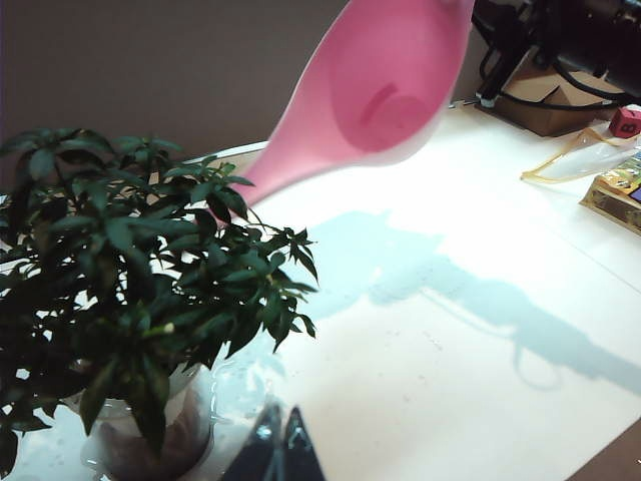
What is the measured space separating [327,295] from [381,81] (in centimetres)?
30.6

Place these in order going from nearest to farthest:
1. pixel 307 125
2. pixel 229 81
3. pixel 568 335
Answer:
pixel 307 125 → pixel 568 335 → pixel 229 81

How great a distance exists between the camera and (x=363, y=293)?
0.620m

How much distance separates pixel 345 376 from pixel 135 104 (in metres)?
0.509

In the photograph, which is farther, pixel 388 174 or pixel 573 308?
pixel 388 174

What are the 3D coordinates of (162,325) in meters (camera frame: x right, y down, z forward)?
(-0.077, 0.039, 0.211)

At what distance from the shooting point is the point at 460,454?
46.2 centimetres

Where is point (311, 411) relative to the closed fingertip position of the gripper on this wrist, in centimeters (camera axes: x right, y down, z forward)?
(-0.9, 14.3, 39.0)

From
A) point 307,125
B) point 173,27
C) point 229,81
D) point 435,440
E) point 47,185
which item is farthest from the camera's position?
point 229,81

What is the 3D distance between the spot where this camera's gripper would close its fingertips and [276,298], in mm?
144

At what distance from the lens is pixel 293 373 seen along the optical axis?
1.698 feet

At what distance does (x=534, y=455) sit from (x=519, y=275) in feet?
0.905

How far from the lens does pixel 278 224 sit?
718mm

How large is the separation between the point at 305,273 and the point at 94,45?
0.420 meters

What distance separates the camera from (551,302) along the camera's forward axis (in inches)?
25.01

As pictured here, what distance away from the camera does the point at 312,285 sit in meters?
0.624

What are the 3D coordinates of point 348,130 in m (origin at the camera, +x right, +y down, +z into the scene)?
(0.016, -0.096, 0.392)

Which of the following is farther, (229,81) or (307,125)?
(229,81)

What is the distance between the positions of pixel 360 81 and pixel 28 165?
0.267 metres

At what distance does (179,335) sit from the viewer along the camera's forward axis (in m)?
0.213

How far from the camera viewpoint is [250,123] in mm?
826

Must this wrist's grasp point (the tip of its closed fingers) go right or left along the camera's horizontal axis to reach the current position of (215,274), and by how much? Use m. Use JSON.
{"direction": "left", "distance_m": 0.052}

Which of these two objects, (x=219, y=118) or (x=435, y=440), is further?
(x=219, y=118)

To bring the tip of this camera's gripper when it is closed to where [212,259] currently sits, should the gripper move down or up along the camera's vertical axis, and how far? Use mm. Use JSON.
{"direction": "up", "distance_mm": 28}

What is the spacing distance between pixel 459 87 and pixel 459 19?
763 millimetres

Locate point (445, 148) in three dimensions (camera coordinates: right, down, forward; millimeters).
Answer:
(243, -194, 952)

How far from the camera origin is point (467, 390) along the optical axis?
1.701ft
